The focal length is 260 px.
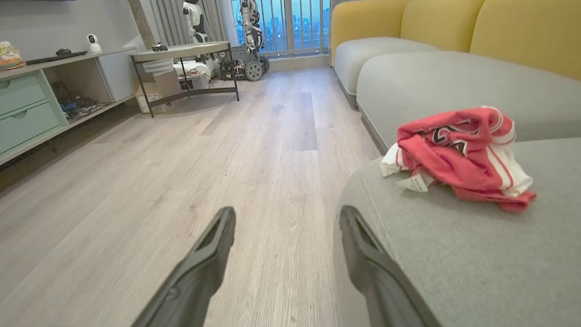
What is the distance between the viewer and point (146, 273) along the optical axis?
734 mm

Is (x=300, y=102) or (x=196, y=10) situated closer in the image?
(x=300, y=102)

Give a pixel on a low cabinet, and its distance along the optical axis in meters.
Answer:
(8, 108), 1.232 meters

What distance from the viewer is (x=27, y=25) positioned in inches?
66.02

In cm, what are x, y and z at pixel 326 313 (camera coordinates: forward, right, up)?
(59.2, 8.1, -33.8)

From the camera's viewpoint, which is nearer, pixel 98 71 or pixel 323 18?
pixel 98 71

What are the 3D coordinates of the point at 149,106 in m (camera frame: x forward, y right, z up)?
(2.110, -1.113, 0.448)

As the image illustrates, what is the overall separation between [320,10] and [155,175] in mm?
3180

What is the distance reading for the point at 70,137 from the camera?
1.927 metres

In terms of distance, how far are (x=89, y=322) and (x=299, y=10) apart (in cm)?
379.6

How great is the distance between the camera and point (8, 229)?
0.989m

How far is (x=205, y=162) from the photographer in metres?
1.336

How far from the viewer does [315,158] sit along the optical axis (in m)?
1.266

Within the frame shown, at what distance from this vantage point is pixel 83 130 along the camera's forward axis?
2.041 m

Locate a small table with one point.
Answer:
[184, 60]

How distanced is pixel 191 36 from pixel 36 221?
264.8cm

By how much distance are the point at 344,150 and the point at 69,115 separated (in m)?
1.733

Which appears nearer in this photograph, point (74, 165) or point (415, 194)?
point (415, 194)

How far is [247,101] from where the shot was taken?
2.319 meters
